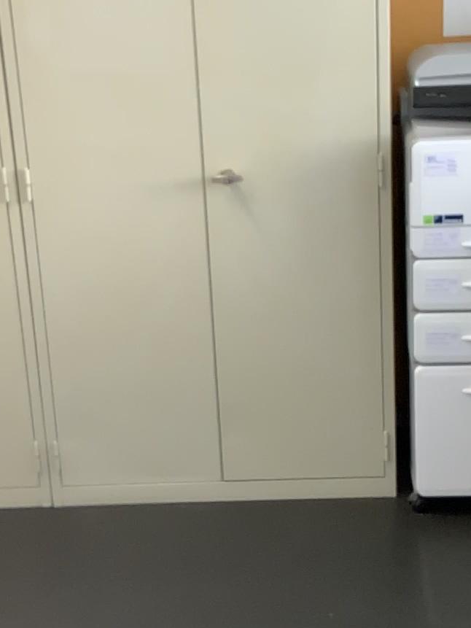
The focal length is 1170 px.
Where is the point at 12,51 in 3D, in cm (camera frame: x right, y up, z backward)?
(-58, 68, -303)

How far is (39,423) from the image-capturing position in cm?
337

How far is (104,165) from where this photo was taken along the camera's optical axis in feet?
10.2

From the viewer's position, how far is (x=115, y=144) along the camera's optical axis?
3.10m

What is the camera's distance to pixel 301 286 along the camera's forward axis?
10.5 ft

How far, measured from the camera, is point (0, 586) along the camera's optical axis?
3011 mm

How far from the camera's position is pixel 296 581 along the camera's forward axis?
2965 mm

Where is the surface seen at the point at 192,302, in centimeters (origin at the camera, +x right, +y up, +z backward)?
(-12, 3, -323)

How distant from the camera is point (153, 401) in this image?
3.33 metres

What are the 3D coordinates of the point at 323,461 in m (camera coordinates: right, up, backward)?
(0.25, -0.42, -3.36)

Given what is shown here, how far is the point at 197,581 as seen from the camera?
118 inches

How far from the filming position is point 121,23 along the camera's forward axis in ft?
9.82
